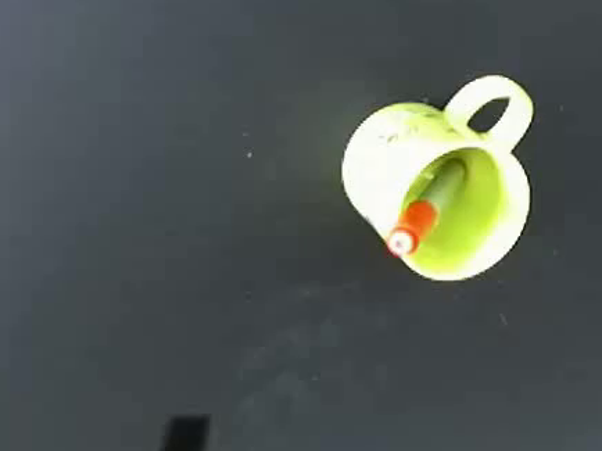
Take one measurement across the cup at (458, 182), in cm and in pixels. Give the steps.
Real span ≈ 10.3 cm
Opposite edges: (358, 213), (520, 164)
Apparent span = √((520 − 358)² + (213 − 164)²) = 169 px
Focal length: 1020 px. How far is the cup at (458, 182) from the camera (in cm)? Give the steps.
Distance from the camera = focal length × real span / apparent span = 1020 × 10.3 / 169 = 62.2 cm
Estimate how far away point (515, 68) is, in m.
0.673
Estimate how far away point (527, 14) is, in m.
0.658
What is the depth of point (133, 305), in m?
0.670
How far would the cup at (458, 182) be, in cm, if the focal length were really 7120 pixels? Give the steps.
Distance from the camera = focal length × real span / apparent span = 7120 × 10.3 / 169 = 433.9 cm
